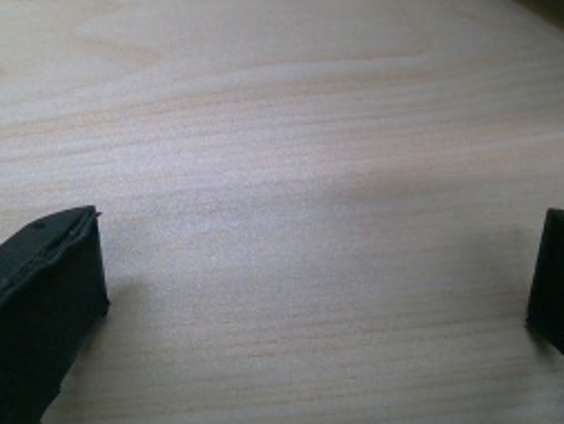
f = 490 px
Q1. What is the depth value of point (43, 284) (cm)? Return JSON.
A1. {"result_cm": 7.4}

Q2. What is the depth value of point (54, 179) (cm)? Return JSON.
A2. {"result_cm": 12.8}

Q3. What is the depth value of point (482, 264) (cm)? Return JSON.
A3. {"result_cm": 12.1}

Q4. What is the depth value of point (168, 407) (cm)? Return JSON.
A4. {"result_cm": 10.6}

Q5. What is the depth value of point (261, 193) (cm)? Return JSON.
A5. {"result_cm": 12.8}

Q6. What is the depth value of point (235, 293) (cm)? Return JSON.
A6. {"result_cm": 11.7}

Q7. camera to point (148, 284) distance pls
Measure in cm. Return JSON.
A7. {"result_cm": 11.7}

